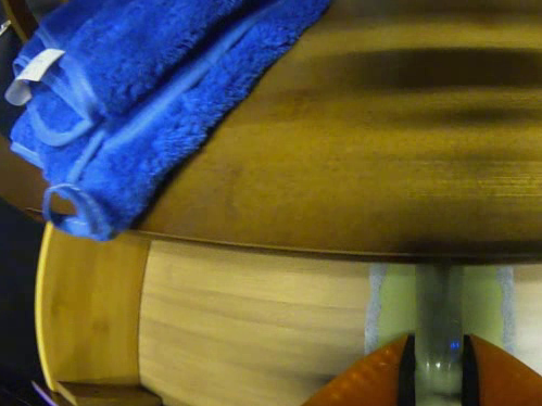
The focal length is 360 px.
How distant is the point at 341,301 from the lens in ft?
0.604

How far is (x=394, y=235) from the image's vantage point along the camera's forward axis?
3.70 inches

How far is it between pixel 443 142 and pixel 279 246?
6.5 centimetres

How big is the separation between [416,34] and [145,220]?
0.150 metres

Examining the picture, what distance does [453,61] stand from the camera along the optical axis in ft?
0.383

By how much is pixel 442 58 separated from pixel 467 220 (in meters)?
0.082

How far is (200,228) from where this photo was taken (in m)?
0.131

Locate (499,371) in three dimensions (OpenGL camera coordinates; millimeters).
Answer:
(64, -64, -83)

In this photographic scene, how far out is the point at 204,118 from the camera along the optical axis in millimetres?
145

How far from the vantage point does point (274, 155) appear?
5.15 inches

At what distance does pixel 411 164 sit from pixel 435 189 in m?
0.013

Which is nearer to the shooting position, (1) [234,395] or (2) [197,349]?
(1) [234,395]

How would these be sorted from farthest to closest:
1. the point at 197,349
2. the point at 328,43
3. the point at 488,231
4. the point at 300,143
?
1. the point at 197,349
2. the point at 328,43
3. the point at 300,143
4. the point at 488,231

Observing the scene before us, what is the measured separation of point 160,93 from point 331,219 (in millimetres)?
91

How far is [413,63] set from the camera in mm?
125

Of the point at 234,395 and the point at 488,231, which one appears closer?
the point at 488,231

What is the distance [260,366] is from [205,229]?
0.123 meters

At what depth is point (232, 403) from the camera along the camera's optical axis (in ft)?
0.661

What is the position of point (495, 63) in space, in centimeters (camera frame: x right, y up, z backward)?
(8.1, 6.4, -10.7)

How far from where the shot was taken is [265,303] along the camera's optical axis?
211mm

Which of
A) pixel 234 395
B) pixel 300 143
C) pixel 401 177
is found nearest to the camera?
pixel 401 177

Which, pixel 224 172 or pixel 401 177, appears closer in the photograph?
pixel 401 177

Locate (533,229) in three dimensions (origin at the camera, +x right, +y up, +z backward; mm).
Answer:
(69, -9, -76)
